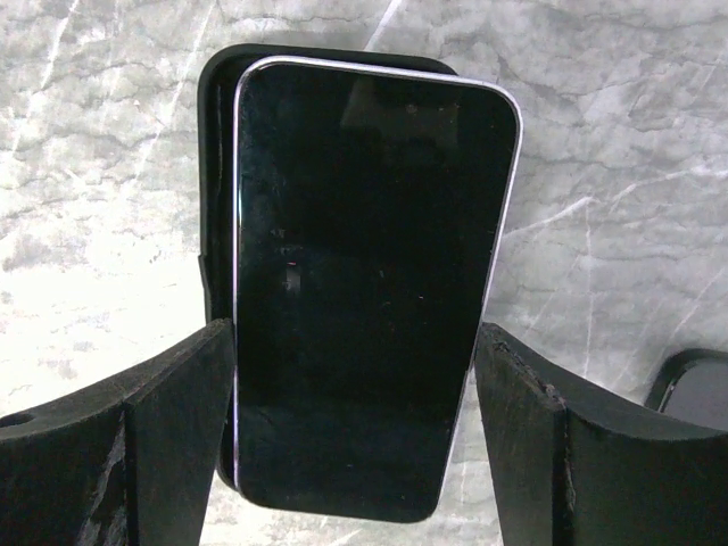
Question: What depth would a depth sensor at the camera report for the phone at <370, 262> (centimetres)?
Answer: 14.1 centimeters

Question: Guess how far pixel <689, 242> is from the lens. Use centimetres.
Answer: 16.2 centimeters

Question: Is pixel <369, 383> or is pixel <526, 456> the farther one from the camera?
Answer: pixel <369, 383>

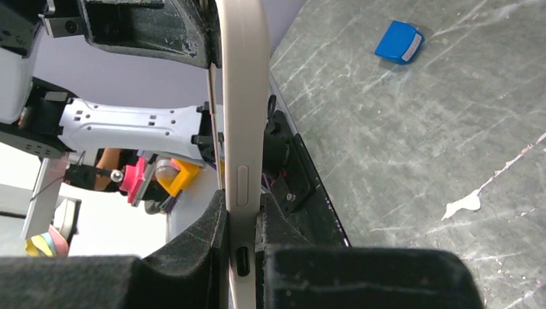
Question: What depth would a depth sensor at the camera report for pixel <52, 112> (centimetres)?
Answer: 44.5 centimeters

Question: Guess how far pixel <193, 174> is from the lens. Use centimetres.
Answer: 87.0 centimeters

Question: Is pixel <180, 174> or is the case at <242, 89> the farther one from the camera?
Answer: pixel <180, 174>

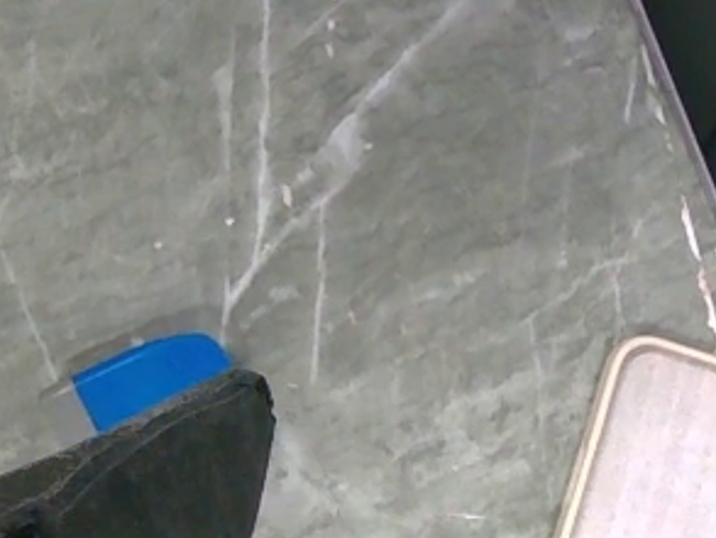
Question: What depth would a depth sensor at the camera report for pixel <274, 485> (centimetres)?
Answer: 35.7 centimeters

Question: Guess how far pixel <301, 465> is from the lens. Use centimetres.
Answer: 35.8 centimeters

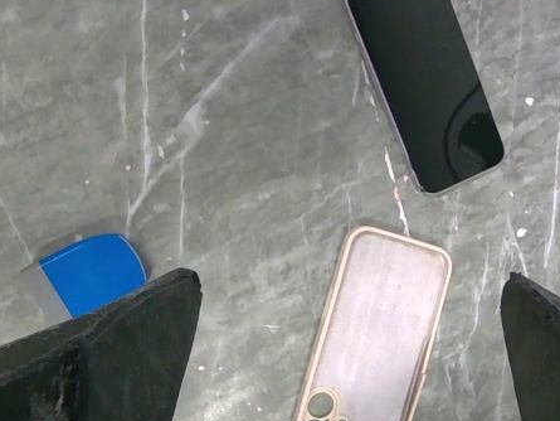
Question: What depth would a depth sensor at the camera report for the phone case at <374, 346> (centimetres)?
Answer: 35.0 centimeters

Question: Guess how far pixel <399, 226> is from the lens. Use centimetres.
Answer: 35.5 centimeters

